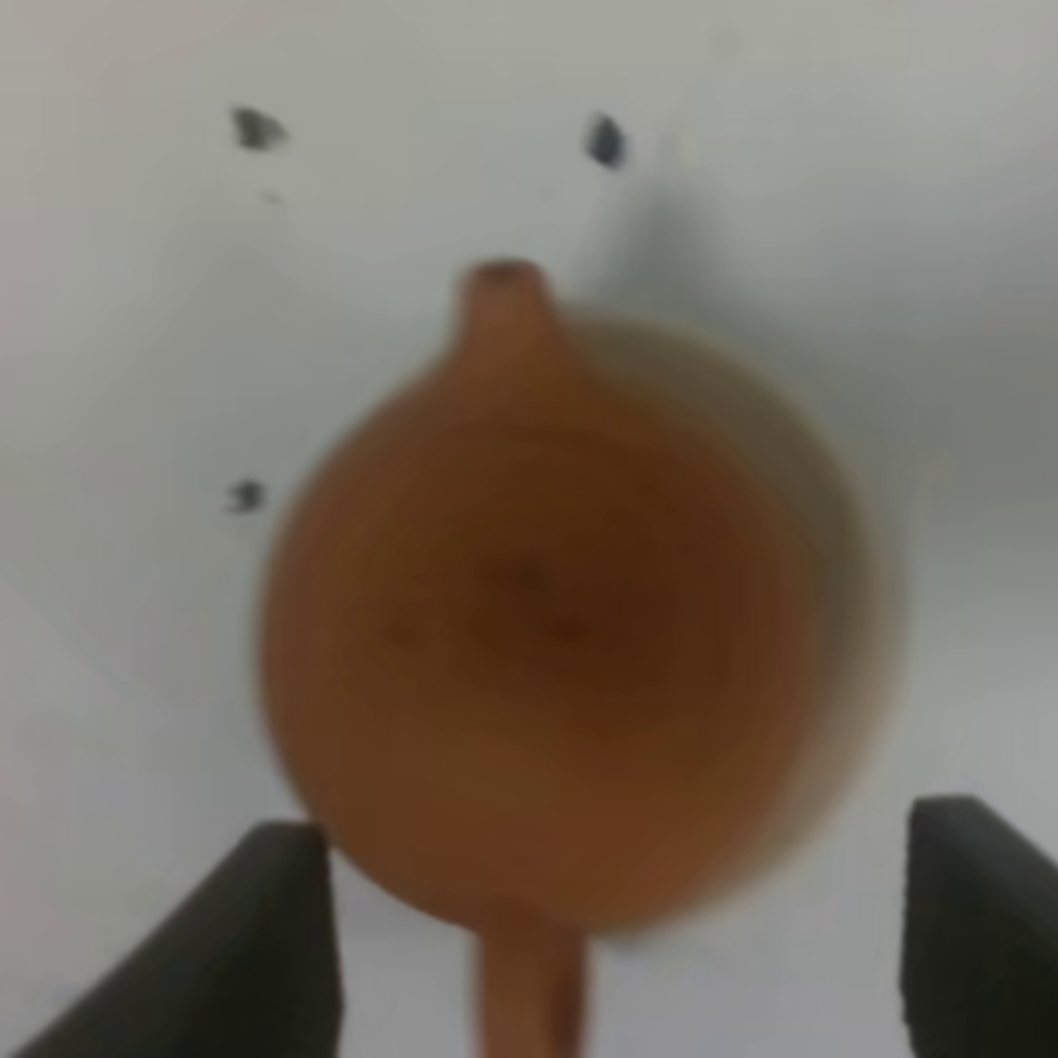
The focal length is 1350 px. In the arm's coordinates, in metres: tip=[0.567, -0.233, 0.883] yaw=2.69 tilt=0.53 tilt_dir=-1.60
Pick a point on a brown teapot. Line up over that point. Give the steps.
Brown teapot: at (543, 614)
Where the gripper would land: (716, 754)
Error right in the image ≈ -0.016 m
Error up in the image ≈ 0.023 m
Image right, in the arm's axes = (cos(yaw), sin(yaw)) = (cos(2.69), sin(2.69)) = (-0.900, 0.436)
Image up, in the arm's axes = (-sin(yaw), cos(yaw)) = (-0.436, -0.900)
Move = error right × image right + error up × image up = -0.016 × (-0.900, 0.436) + 0.023 × (-0.436, -0.900) = (0.004, -0.028) m
Goal = tip + move = (0.567, -0.233) + (0.004, -0.028) = (0.571, -0.261) m
Length of the move = √(0.004² + (-0.028)²) = 0.028 m
Lined up before moving (within 0.02 m)? 0.028 ≥ 0.02, so no
